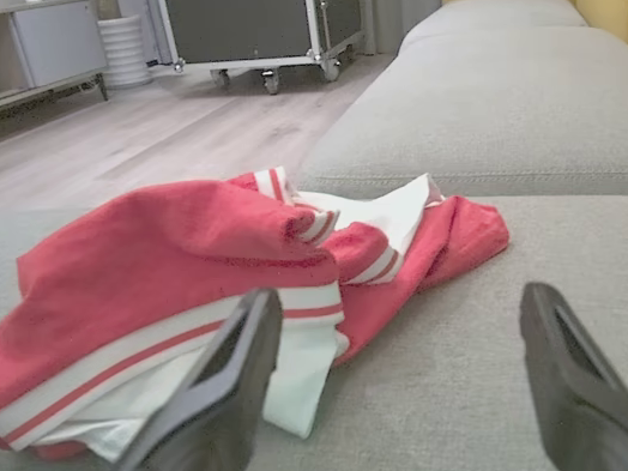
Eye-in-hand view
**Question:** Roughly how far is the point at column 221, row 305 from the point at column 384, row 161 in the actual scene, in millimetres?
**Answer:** 471 millimetres

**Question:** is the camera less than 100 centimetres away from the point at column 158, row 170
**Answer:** no

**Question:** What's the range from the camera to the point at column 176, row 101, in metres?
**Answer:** 3.015 metres

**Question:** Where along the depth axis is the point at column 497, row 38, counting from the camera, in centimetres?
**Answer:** 132.5 centimetres

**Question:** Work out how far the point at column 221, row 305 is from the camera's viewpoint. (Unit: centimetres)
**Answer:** 26.6 centimetres

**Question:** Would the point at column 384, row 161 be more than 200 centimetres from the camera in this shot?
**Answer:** no

